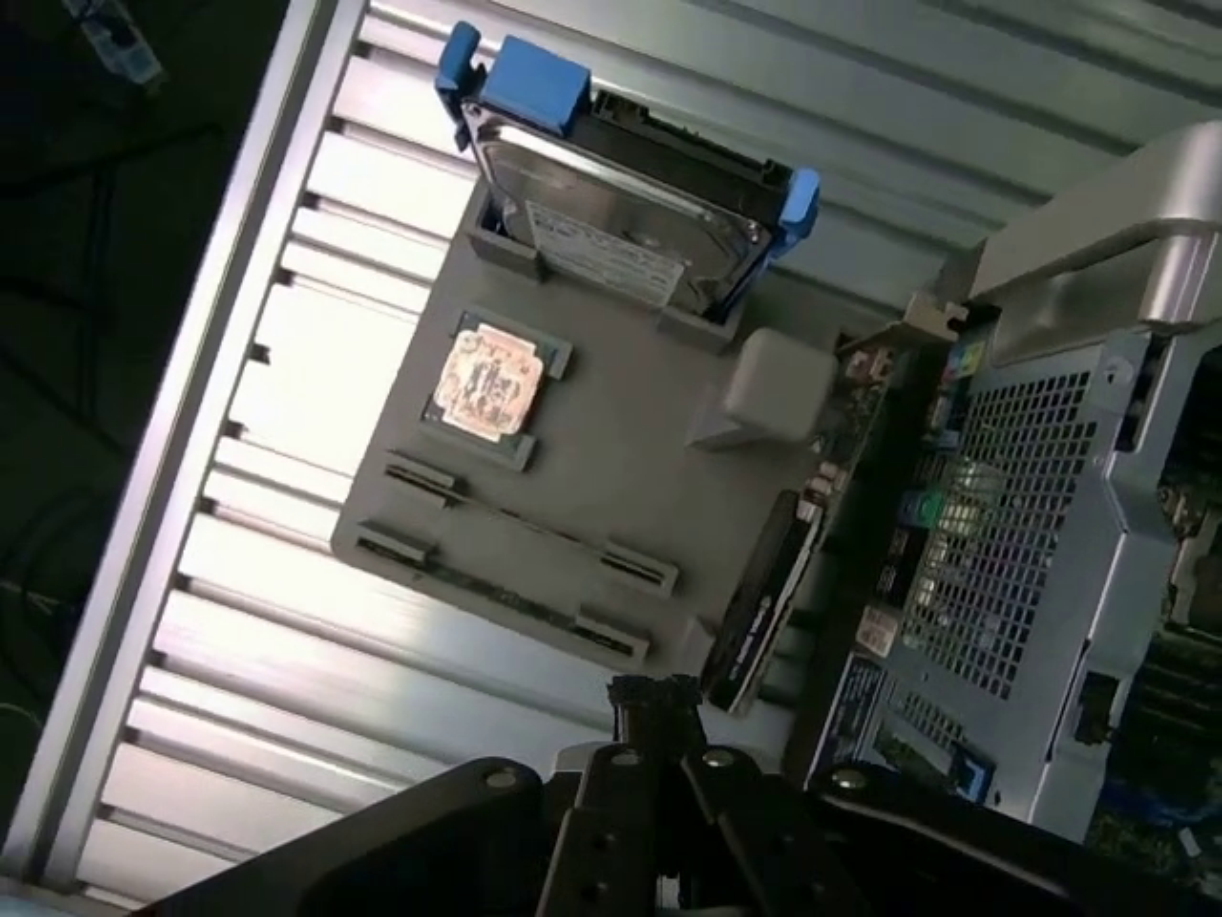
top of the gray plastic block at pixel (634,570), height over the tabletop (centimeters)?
3 cm.
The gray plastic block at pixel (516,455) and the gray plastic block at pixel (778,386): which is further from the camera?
The gray plastic block at pixel (516,455).
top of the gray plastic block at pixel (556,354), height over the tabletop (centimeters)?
2 cm.
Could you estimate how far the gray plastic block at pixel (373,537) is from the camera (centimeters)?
34 cm.
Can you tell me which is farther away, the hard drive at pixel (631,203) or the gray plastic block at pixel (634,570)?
The gray plastic block.
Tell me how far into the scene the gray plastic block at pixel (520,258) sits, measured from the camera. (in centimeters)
34 cm.
